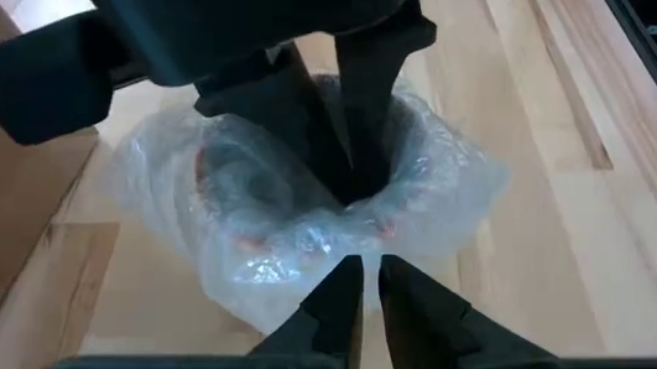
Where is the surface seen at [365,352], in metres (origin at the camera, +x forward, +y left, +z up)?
(0.200, -0.019, -0.086)

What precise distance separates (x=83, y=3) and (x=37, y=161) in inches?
9.13

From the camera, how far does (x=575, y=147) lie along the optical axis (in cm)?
27.2

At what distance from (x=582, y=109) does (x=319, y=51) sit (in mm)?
208

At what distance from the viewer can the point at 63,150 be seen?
0.840 feet

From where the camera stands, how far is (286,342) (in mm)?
60

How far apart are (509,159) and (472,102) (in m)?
0.057

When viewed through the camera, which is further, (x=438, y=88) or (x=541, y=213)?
(x=438, y=88)

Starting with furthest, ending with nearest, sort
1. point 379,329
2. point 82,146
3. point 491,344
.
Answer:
1. point 82,146
2. point 379,329
3. point 491,344

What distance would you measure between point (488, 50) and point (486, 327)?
32.3 cm

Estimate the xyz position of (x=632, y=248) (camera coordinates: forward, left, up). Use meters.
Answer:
(0.228, -0.178, -0.037)

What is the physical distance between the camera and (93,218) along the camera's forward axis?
9.85 inches

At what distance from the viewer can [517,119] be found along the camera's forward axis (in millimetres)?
290

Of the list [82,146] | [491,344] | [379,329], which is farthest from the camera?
[82,146]

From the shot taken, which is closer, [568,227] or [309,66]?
[568,227]

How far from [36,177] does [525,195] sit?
0.976 feet

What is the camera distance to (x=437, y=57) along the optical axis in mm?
332

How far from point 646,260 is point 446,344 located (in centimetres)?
23.3

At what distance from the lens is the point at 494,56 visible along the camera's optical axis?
33.2 centimetres

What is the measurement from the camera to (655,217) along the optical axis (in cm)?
23.9

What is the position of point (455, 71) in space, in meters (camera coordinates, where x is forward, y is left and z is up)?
(0.322, -0.102, 0.090)

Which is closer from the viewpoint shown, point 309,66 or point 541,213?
point 541,213

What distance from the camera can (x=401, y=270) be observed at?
9.2 cm
